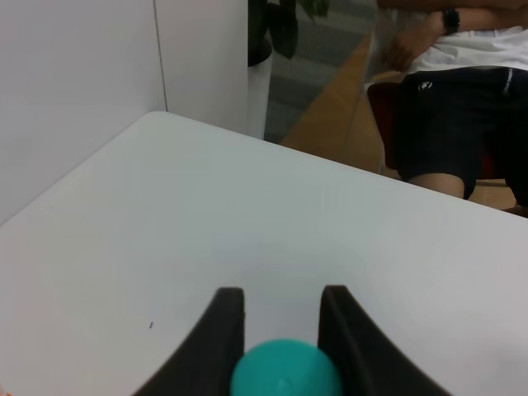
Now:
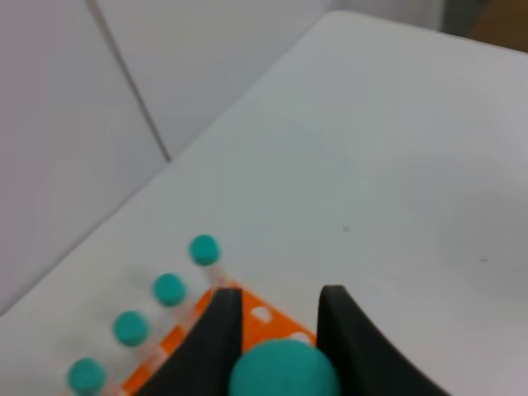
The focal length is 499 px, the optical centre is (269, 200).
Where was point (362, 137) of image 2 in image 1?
[168, 214]
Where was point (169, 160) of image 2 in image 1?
out of view
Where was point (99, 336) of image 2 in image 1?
out of view
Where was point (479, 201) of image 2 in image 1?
[273, 273]
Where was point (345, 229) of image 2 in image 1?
[146, 309]
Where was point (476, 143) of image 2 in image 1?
[271, 219]
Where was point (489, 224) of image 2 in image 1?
[282, 294]
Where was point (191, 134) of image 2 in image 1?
out of view
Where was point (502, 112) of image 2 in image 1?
[293, 191]
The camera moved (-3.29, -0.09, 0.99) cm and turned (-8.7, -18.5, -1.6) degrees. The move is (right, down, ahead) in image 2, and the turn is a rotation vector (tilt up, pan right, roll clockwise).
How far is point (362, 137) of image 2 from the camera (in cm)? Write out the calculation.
Match in image 1: (168, 214)
Lens distortion: small
Without the rotation = (168, 214) rotated by (8.7, 18.5, 1.6) degrees = (332, 137)
Shift in x = 332 − 362 = -30 px
Pixels from centre = 332 − 269 = 63 px
Depth = (focal length × move right − pixels from centre × move ahead) ÷ shift = (499 × (-3.29) − 63 × 0.99) ÷ (-30) = (-1641.71 − 62.37) ÷ (-30) = -1704.08 ÷ (-30) = 56.8 cm
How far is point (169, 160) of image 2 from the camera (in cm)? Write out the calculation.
Match in image 1: out of view, so can't triangulate
Estimated depth ≈ 59.3 cm
